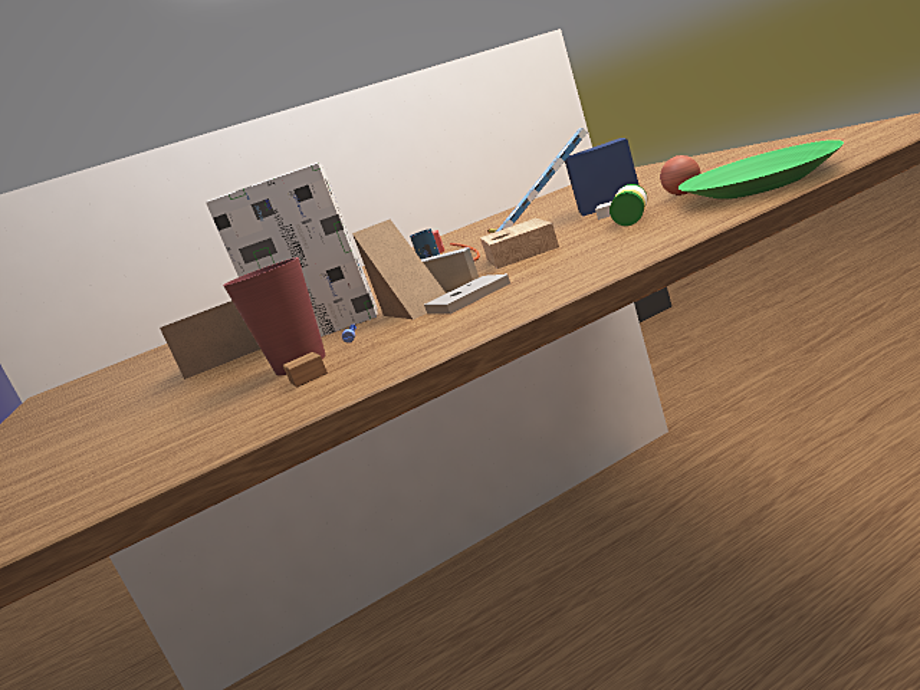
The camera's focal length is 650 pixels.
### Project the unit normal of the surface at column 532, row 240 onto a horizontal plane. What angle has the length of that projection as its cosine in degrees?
0°.

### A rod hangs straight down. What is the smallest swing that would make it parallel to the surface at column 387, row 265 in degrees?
39°.

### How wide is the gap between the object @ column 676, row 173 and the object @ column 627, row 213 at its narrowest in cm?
3.1 cm.

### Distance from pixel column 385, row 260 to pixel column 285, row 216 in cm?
13.8 cm.

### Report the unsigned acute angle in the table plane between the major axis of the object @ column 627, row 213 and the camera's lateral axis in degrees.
70°.

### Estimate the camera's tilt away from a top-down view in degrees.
75°.

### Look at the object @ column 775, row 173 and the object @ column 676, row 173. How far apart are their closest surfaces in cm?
1.4 cm.

